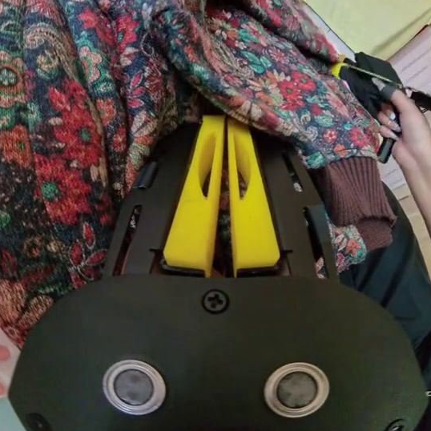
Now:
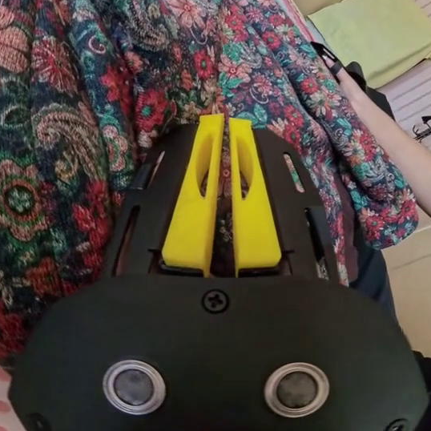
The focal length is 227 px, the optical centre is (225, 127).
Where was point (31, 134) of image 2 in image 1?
[22, 45]
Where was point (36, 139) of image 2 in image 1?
[25, 48]
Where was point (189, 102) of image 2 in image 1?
moved
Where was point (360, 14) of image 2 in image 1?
out of view
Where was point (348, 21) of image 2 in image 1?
out of view
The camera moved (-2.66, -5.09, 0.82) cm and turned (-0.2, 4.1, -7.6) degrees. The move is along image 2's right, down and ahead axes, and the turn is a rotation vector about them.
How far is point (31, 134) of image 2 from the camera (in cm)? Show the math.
Match in image 1: (22, 45)
Lens distortion: too large to triangulate
Depth by eye ~ 5.7 cm
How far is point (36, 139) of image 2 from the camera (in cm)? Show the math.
Match in image 1: (25, 48)
Lens distortion: too large to triangulate
Depth by eye ~ 5.9 cm
